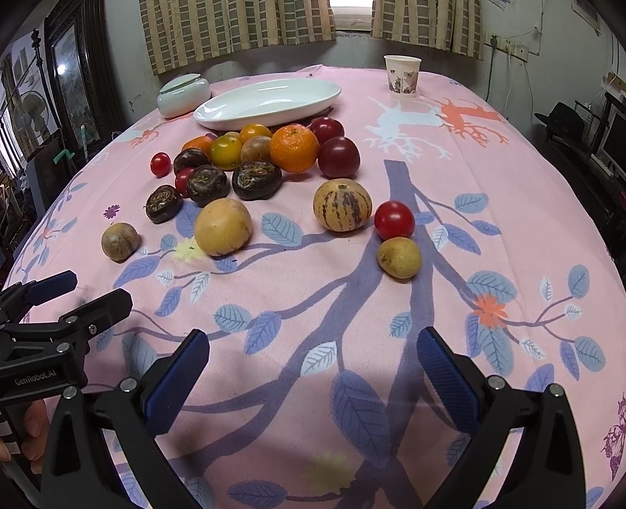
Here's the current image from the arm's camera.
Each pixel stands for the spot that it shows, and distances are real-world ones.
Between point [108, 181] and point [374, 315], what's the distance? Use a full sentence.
The distance of point [108, 181] from point [374, 315] is about 44.3cm.
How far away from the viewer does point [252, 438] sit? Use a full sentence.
The camera depth at point [252, 438] is 10.2cm.
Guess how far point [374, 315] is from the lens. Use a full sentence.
In this image, the depth of point [374, 315] is roughly 14.3cm.
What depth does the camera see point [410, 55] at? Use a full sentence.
In this image, the depth of point [410, 55] is roughly 78.1cm.
